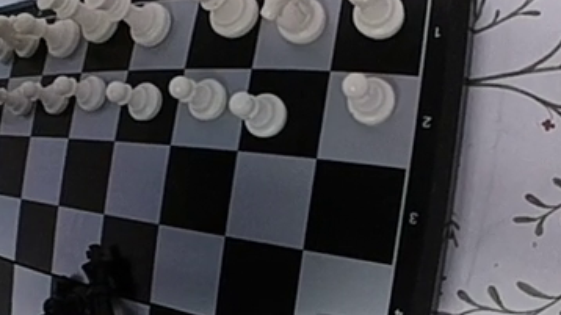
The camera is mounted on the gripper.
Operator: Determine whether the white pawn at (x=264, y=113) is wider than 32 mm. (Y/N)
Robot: N
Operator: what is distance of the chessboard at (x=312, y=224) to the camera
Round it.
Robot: 18 cm
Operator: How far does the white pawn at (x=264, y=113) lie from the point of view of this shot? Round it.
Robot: 18 cm
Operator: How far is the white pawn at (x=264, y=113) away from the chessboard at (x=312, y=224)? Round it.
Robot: 4 cm
